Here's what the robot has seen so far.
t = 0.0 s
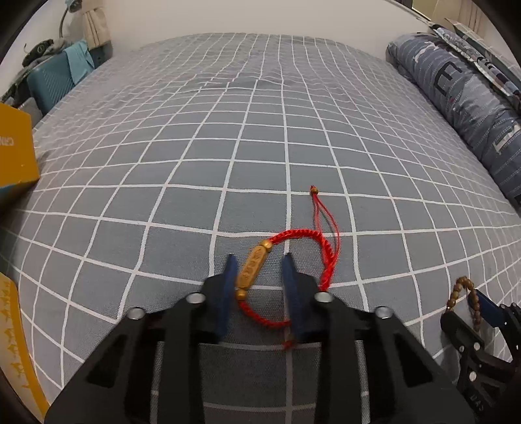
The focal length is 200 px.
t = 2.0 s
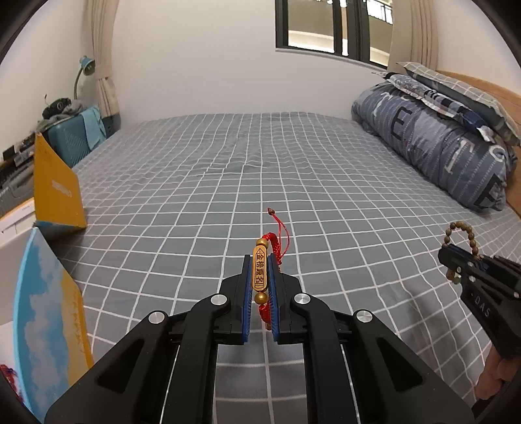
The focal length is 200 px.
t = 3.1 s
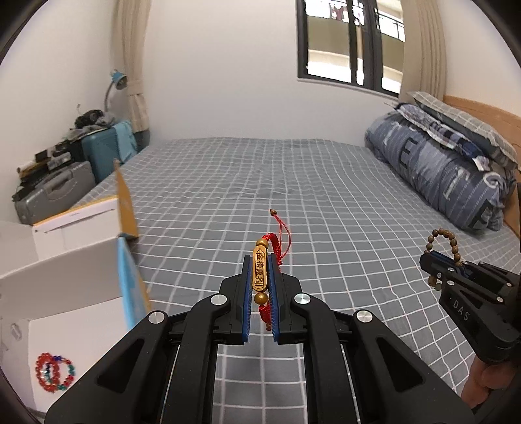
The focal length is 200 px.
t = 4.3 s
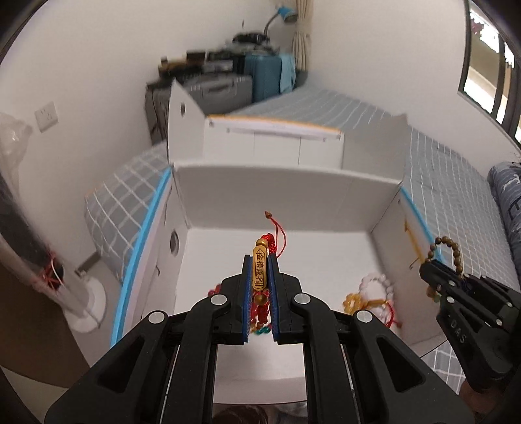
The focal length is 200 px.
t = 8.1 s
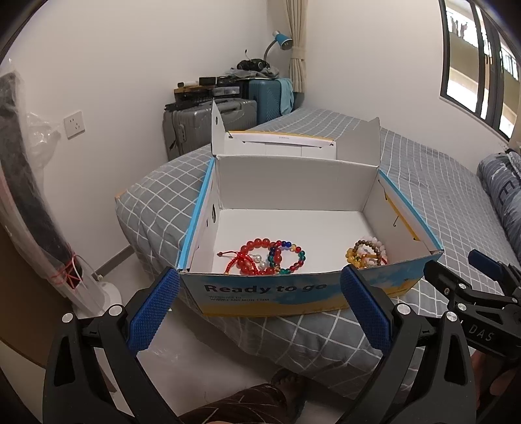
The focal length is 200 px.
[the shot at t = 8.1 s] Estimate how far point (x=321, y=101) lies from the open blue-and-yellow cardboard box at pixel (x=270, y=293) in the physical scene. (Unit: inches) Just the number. 57.0
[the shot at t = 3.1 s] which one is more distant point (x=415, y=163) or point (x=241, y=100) point (x=241, y=100)
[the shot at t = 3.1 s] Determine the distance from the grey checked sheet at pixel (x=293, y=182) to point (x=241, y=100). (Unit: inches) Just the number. 26.2
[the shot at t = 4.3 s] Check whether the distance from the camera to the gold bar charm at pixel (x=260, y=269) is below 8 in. Yes
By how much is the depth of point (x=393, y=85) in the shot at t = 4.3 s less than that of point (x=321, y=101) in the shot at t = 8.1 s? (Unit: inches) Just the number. 17.4
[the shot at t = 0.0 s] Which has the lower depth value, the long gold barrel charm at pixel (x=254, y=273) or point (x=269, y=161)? long gold barrel charm at pixel (x=254, y=273)
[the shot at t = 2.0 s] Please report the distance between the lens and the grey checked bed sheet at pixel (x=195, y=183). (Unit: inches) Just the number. 18.6
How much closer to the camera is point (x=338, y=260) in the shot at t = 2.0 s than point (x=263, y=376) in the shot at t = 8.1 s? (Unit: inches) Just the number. 12.4
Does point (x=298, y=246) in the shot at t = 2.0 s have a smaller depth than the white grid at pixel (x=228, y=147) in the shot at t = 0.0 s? No
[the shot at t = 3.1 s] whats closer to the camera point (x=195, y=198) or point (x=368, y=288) point (x=368, y=288)
